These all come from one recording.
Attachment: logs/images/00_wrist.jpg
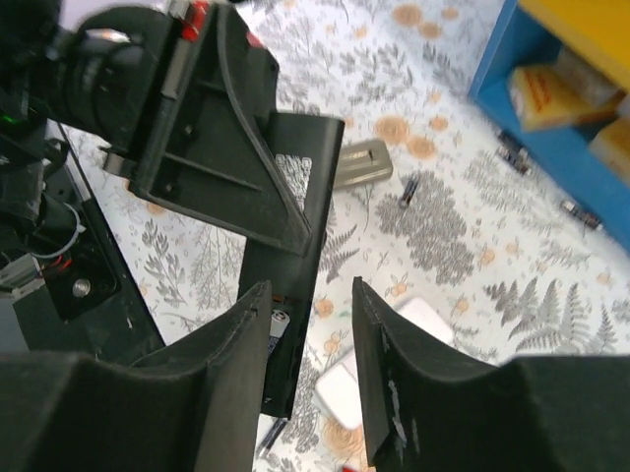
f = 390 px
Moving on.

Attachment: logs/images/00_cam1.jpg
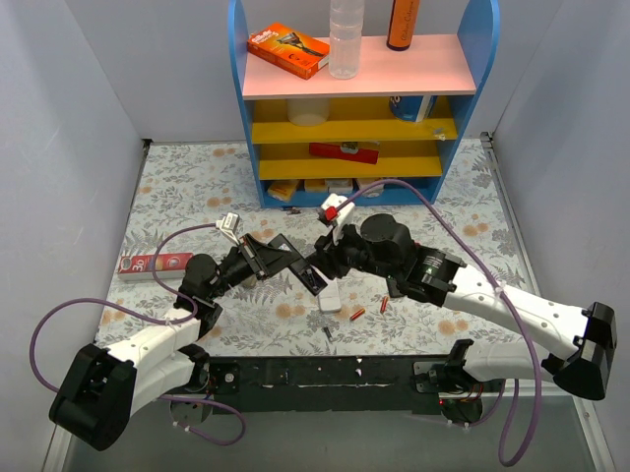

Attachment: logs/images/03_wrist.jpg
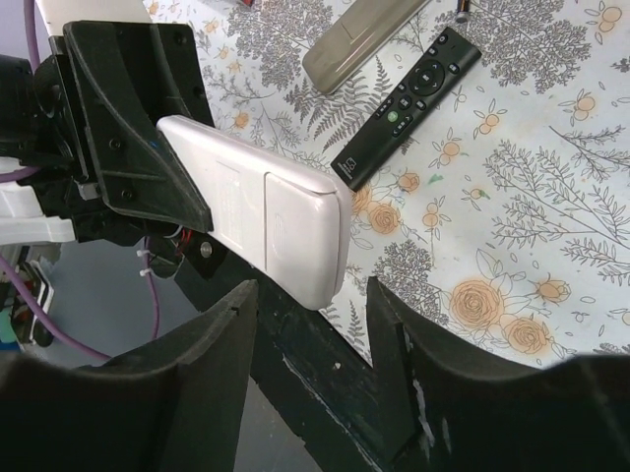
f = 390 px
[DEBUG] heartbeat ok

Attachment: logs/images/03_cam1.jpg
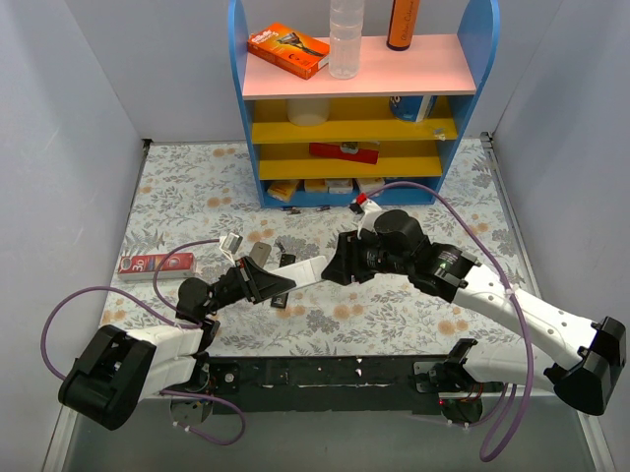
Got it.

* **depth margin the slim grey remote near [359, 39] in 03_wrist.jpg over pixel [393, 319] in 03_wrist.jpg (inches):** 9.5
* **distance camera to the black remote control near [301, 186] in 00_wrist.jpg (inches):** 7.2
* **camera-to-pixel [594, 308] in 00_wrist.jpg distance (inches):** 14.4
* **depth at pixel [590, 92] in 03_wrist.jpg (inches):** 10.5
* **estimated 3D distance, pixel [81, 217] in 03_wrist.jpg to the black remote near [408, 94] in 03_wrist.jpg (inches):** 12.6
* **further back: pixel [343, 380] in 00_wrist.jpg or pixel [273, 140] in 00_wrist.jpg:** pixel [343, 380] in 00_wrist.jpg
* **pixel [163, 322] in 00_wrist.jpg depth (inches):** 15.7
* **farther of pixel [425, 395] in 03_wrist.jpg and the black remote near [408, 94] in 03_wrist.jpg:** black remote near [408, 94] in 03_wrist.jpg
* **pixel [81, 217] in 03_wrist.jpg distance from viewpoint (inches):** 14.3
